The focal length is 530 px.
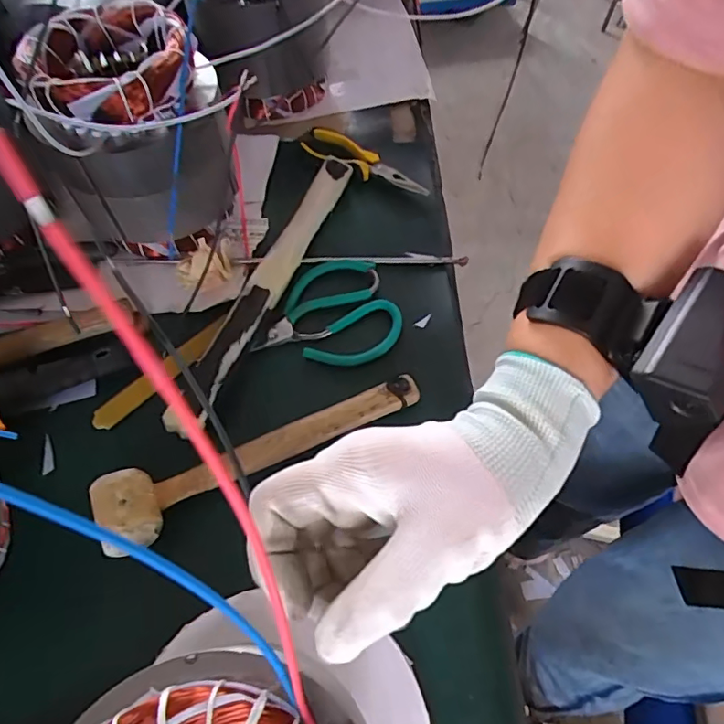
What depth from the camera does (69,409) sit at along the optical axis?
1.488 ft

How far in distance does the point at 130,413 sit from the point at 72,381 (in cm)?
6.2

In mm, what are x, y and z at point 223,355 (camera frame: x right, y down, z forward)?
(-116, -6, 441)

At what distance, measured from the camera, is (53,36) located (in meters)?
0.415

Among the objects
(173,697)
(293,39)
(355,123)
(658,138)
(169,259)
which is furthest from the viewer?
(355,123)

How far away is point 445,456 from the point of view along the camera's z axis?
21.1 centimetres

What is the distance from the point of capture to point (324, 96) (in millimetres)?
660

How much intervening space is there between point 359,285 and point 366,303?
0.020m

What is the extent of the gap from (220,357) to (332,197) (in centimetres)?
21.9

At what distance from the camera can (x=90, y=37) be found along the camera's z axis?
44.1 centimetres

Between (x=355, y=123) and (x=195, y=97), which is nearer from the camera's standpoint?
(x=195, y=97)

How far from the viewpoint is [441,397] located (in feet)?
1.517

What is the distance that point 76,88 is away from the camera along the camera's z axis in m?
0.373

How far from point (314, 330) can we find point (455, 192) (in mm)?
1402

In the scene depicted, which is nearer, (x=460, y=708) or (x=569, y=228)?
(x=569, y=228)

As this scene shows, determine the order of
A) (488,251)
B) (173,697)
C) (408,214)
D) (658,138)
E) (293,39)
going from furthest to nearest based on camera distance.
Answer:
(488,251) > (408,214) > (293,39) > (658,138) > (173,697)

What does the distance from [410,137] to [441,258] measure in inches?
7.58

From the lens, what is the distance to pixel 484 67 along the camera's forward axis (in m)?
2.327

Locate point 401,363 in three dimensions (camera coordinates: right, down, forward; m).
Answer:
(0.036, 0.001, 0.477)

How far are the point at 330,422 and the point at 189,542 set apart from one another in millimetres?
139

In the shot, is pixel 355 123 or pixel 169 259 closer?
pixel 169 259

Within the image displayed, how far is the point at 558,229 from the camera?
0.261m

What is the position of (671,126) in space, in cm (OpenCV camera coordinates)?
(14.1, -10.7, 23.7)
